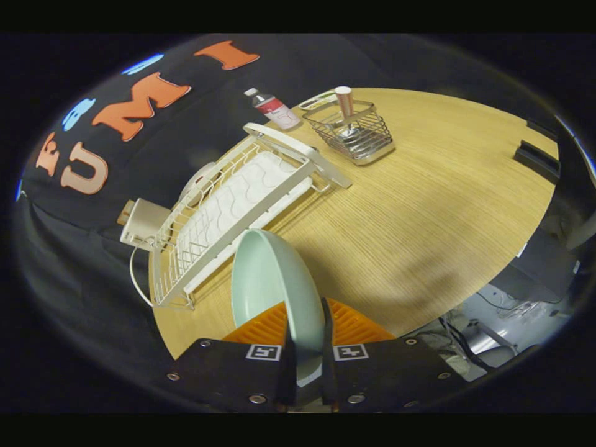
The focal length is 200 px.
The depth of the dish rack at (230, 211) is 39.7 cm.
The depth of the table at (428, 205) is 20.5 cm.
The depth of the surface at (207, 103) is 56.9 cm.
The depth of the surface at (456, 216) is 18.2 cm.
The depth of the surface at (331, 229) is 26.0 cm.
